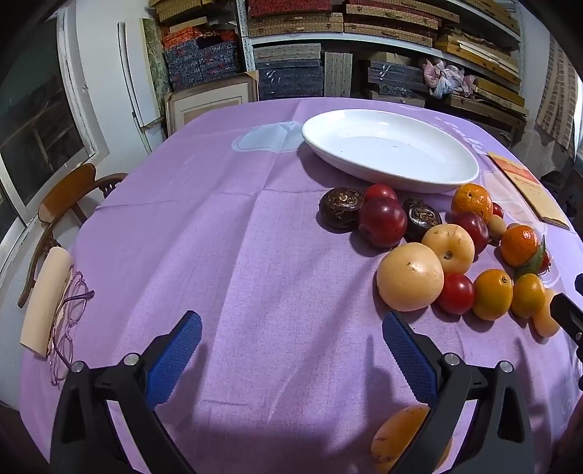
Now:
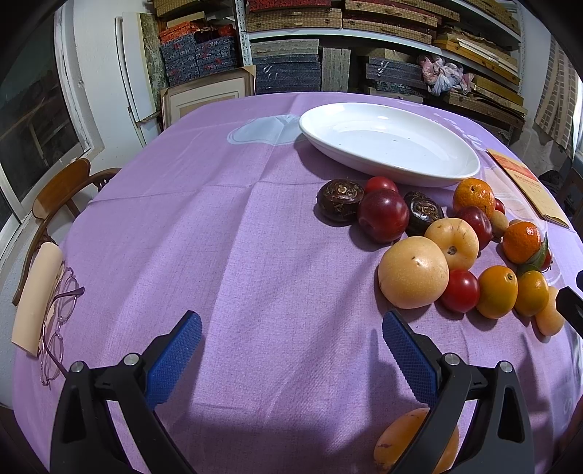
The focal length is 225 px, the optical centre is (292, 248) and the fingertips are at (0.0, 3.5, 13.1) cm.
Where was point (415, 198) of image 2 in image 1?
[414, 205]
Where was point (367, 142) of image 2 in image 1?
[367, 150]
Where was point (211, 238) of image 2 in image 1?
[218, 244]
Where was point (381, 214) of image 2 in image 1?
[380, 221]
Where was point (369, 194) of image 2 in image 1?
[369, 202]
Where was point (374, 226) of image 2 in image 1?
[373, 233]
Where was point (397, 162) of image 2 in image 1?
[396, 170]
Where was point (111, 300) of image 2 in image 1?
[122, 303]
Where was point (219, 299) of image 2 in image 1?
[226, 302]
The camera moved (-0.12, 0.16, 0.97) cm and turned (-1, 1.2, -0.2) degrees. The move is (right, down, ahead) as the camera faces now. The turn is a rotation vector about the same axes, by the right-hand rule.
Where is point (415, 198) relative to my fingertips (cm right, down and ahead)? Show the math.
Same point in image 1: (414, 205)
Lens distortion: too large to triangulate
Depth ≈ 17.1 cm
Right of the camera ≈ 10.7 cm
Down from the camera ≈ -4.3 cm
Offset = (right, down, depth) - fingertips = (10.7, -4.3, 17.1) - (0.0, 3.5, 13.1) = (10.7, -7.8, 4.0) cm
Would closing now pinch that exact spot? no
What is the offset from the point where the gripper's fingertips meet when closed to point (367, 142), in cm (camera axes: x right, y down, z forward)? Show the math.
Same point in image 1: (367, 150)
Lens distortion: too large to triangulate
Depth ≈ 27.9 cm
Right of the camera ≈ 10.5 cm
Down from the camera ≈ -14.8 cm
Offset = (right, down, depth) - fingertips = (10.5, -14.8, 27.9) - (0.0, 3.5, 13.1) = (10.5, -18.3, 14.8) cm
Would closing now pinch that exact spot? no
